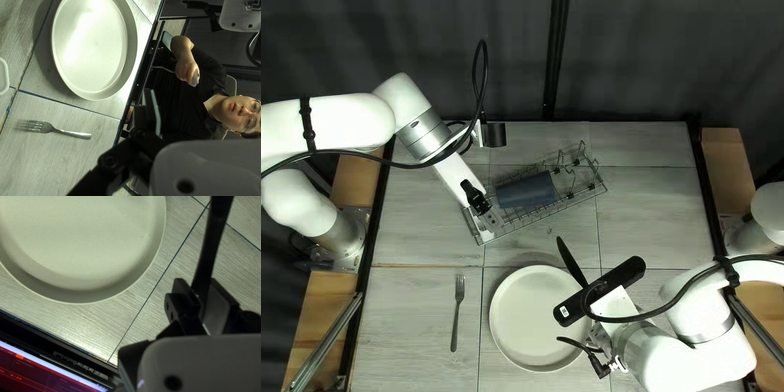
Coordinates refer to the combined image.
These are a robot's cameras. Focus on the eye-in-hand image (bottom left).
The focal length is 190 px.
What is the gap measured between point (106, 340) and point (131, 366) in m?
0.249

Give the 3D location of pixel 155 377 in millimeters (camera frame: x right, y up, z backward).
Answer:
(9, -30, -71)

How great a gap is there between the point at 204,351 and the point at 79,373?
0.292 m

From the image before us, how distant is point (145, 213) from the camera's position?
0.304m

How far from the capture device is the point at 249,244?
0.357m

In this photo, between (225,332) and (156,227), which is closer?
(225,332)

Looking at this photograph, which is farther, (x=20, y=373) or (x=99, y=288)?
(x=20, y=373)

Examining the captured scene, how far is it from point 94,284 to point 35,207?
0.462ft

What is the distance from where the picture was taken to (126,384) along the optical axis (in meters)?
0.092

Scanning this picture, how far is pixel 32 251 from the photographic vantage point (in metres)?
0.281

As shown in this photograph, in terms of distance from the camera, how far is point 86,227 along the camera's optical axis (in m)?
0.292

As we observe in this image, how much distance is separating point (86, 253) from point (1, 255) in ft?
0.388

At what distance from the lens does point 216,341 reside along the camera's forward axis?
8.4 centimetres

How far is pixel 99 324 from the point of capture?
0.329m

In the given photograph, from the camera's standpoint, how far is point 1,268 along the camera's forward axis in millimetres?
279

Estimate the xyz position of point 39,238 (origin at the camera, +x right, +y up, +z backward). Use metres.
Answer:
(-0.136, 0.083, -0.280)
